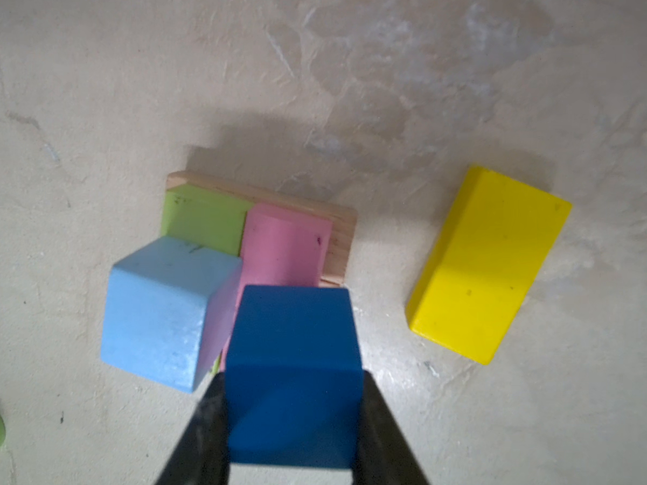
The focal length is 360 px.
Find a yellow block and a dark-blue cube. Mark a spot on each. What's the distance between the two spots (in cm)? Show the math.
Yellow block: at (506, 219), depth ≈ 12.1 cm
Dark-blue cube: at (293, 378), depth ≈ 7.8 cm
Offset in the image plane ≈ 7.7 cm
Depth offset = 12.1 − 7.8 = 4.3 cm
Total distance = √(offset in the image plane² + depth offset²) = √(7.7² + 4.3²) = 8.8 cm
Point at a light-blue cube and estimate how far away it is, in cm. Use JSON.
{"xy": [172, 293], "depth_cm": 9.8}
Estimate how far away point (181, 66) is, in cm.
15.0
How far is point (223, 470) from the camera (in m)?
0.083
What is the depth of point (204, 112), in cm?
15.1
